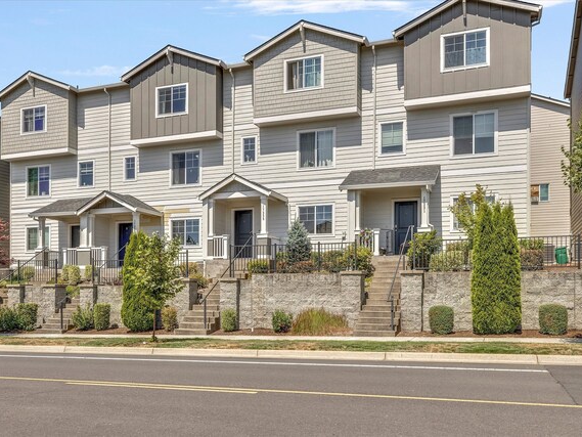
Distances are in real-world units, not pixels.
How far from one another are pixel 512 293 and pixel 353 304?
16.6 ft

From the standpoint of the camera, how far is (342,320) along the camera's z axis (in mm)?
21046

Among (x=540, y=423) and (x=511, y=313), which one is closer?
(x=540, y=423)

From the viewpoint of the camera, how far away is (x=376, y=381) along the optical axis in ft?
38.8

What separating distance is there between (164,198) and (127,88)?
5.93m

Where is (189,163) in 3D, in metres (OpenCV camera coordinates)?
(-4.87, -2.66, 30.36)

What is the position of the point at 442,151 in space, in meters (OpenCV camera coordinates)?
(6.12, -2.69, 25.76)

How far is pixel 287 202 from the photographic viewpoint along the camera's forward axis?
92.3ft

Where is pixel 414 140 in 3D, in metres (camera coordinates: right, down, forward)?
(5.09, -3.20, 26.20)

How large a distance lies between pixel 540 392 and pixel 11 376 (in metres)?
10.5

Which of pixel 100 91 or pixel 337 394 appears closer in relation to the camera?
pixel 337 394

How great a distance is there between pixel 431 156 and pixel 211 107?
403 inches

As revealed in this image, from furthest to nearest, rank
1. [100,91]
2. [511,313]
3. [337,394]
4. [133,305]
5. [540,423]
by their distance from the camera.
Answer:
[100,91]
[133,305]
[511,313]
[337,394]
[540,423]

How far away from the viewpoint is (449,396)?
10.0 meters

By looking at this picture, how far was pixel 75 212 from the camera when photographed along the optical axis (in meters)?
30.4

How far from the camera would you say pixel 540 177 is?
33125 millimetres

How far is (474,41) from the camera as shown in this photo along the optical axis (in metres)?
24.6

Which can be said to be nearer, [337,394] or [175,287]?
[337,394]

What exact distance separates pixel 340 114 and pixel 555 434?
2014 cm

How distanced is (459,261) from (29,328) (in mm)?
17023

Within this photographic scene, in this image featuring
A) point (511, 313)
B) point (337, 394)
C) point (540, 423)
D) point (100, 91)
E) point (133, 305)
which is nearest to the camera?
point (540, 423)

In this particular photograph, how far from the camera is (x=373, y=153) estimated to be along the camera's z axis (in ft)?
88.0

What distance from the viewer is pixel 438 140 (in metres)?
25.8
